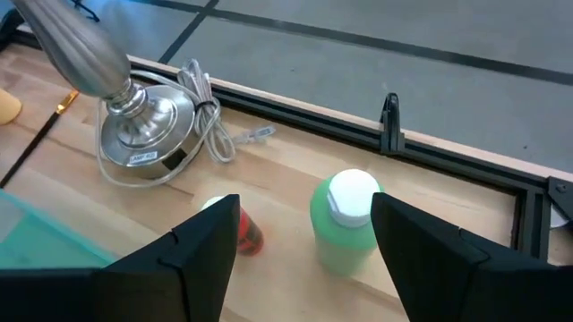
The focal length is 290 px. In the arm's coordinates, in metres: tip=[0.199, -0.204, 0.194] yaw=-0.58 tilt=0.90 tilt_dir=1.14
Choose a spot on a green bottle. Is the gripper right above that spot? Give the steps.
Green bottle: pixel (341, 201)
Where the gripper would land: (333, 280)
Error right in the picture ≈ 0.012 m
Error up in the picture ≈ 0.018 m
Picture right, in the arm's axes = (cos(yaw), sin(yaw)) = (cos(-0.58), sin(-0.58)) = (0.836, -0.548)
Picture up, in the arm's axes = (-sin(yaw), cos(yaw)) = (0.548, 0.836)
Move = error right · picture right + error up · picture up = 0.012 · (0.836, -0.548) + 0.018 · (0.548, 0.836) = (0.020, 0.008) m
Target = tip + move = (0.199, -0.204) + (0.020, 0.008) = (0.219, -0.196) m
Length of the move = √(0.020² + 0.008²) = 0.022 m
Lined up (within 0.02 m)? 0.022 ≥ 0.02, so no
